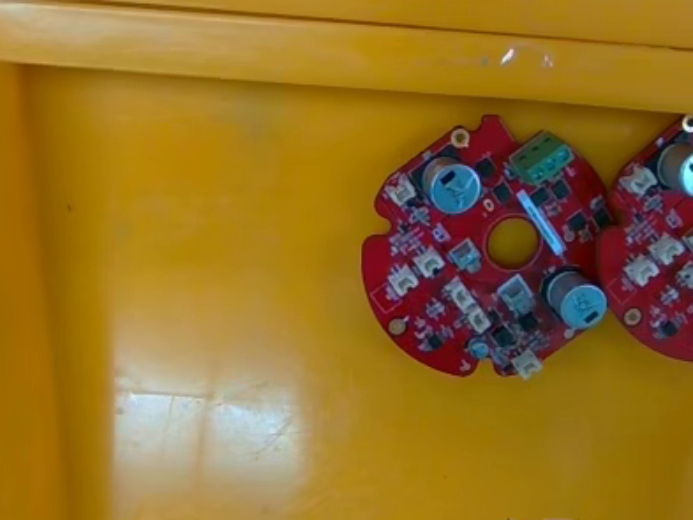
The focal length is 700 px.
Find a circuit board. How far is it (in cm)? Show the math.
Pixel: (434, 284)
Edge pixels: (478, 361), (493, 117)
Span in the image = sqrt((493 - 478)**2 + (361 - 117)**2) = 244 px
Physical span ~ 8.8 cm
Depth = focal length * physical span / span in the image = 700 * 8.8 / 244 = 25.2 cm
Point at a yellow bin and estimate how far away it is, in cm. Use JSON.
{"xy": [191, 2], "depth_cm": 16.1}
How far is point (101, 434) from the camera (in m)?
0.283
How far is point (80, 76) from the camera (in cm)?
23.2
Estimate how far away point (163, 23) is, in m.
0.163
